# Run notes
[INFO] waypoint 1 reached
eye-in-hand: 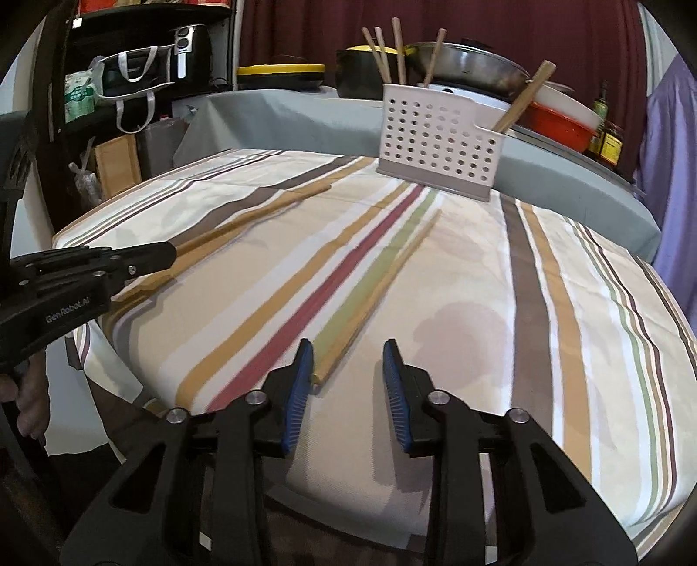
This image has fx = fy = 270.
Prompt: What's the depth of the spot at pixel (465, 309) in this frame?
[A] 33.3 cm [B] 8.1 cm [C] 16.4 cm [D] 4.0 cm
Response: C

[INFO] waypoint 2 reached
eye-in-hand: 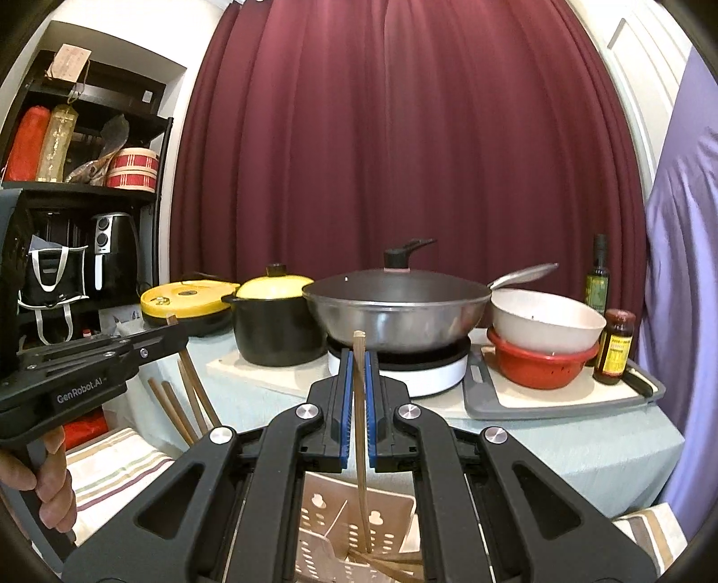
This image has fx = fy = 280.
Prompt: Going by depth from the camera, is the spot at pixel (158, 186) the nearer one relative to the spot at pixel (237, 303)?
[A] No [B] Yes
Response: A

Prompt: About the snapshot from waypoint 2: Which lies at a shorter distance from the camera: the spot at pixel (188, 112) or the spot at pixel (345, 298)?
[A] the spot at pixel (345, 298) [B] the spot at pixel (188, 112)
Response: A

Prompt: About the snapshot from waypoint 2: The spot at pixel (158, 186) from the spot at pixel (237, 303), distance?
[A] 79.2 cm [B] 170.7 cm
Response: A

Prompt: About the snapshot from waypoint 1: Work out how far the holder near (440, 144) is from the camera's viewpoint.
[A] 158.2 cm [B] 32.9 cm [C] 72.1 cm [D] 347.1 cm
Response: B

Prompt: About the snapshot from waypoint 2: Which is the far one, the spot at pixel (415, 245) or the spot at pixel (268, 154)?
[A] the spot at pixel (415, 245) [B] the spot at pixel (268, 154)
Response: B

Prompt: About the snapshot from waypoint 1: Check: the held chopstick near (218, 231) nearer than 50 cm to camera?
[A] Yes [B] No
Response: A

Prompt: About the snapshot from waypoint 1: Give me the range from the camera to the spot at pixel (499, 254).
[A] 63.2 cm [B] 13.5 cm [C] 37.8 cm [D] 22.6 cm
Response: D

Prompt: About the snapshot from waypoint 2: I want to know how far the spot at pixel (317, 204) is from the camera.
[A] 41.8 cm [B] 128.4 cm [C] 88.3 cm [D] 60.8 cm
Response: C

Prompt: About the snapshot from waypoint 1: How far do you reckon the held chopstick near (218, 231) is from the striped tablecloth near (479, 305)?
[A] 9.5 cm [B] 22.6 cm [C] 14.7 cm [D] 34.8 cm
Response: B

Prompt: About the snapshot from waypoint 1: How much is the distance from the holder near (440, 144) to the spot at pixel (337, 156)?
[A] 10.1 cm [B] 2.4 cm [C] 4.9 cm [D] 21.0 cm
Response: D

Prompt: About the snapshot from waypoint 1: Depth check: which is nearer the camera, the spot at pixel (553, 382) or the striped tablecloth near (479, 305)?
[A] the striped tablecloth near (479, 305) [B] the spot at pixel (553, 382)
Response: B

